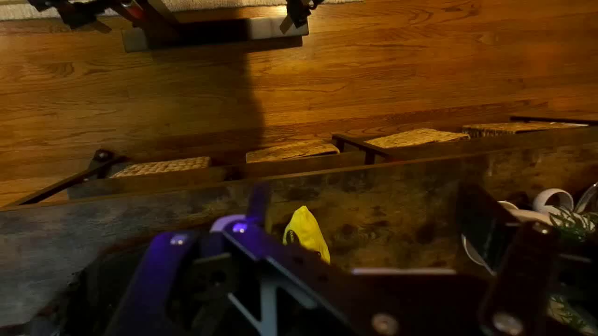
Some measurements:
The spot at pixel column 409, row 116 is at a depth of 1.58 m.
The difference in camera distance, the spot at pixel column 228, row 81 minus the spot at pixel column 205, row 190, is 0.72 m.
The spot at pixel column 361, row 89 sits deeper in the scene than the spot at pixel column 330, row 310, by 1.43 m.
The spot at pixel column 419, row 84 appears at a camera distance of 1.55 m.
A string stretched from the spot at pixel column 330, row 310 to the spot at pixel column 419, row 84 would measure 1.62 m.
